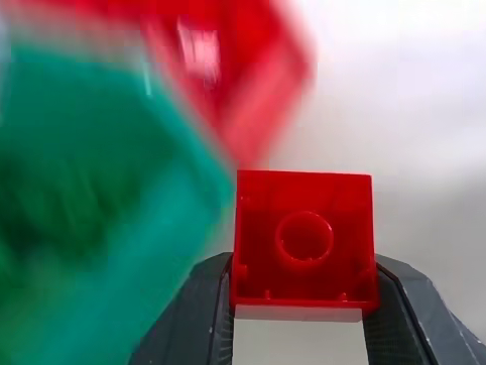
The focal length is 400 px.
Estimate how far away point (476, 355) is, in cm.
6.2
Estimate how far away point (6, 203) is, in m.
0.177
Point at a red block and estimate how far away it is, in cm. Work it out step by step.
Pixel: (304, 247)
Edge pixels: (235, 241), (373, 244)
Size in the image = √((373 - 235)² + (244 - 241)²) = 138 px
Physical size ≈ 3.2 cm
Depth = focal length · physical size / size in the image = 400 · 3.2 / 138 = 9.3 cm
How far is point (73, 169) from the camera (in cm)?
18.5
